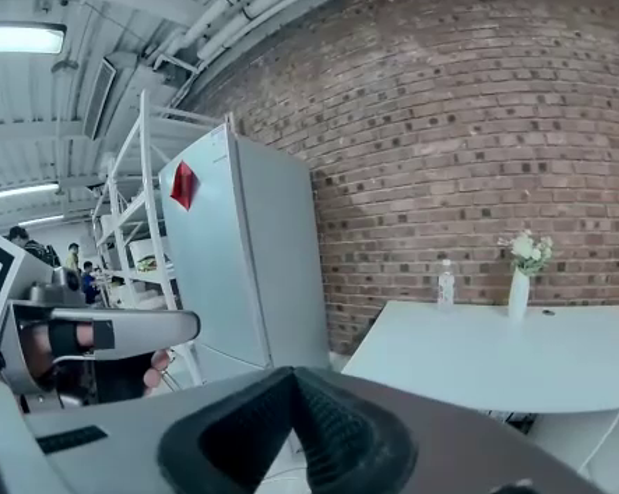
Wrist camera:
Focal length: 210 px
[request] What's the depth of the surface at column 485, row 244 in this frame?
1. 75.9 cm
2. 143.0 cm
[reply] 1
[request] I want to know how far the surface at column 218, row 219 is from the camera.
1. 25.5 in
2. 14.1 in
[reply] 1
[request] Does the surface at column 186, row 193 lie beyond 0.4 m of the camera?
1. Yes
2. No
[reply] 1
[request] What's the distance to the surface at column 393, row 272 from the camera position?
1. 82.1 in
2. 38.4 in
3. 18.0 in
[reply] 2
